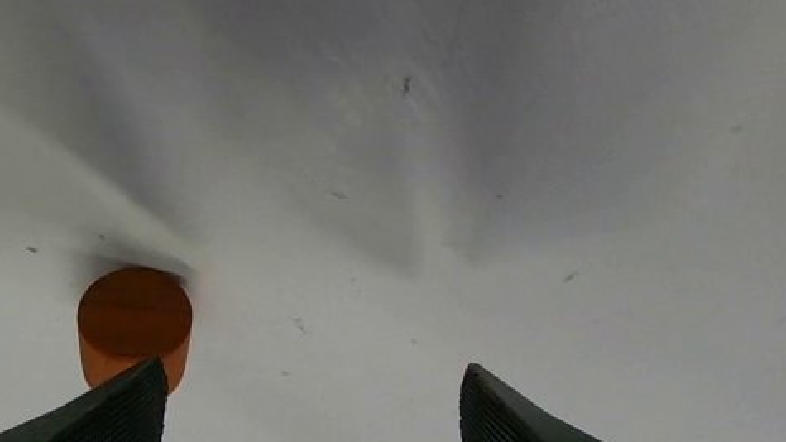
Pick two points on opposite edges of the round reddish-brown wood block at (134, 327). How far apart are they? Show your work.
True span ~ 2.8 cm
Endpoints: (79, 324), (189, 331)
Apparent span = sqrt((189 - 79)**2 + (331 - 324)**2) = 110 px
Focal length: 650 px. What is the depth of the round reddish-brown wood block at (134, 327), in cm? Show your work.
Depth = focal length * true span / apparent span = 650 * 2.8 / 110 = 16.5 cm
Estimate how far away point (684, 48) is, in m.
0.111
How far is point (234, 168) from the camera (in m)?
0.144
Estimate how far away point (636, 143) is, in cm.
12.9
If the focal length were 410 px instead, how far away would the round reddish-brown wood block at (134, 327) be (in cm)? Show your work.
Depth = focal length * true span / apparent span = 410 * 2.8 / 110 = 10.4 cm
